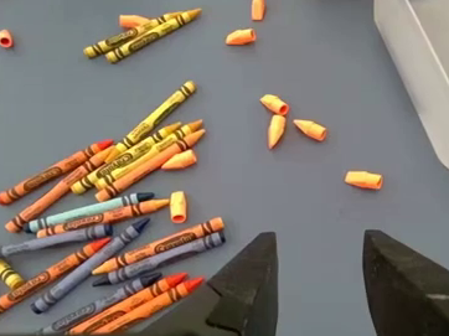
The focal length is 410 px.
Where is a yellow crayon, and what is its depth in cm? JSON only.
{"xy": [180, 20], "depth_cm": 35.2}
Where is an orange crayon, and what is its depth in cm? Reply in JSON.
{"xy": [208, 227], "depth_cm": 27.2}
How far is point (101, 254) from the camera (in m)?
0.271
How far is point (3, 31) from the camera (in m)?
0.354
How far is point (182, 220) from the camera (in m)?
0.277
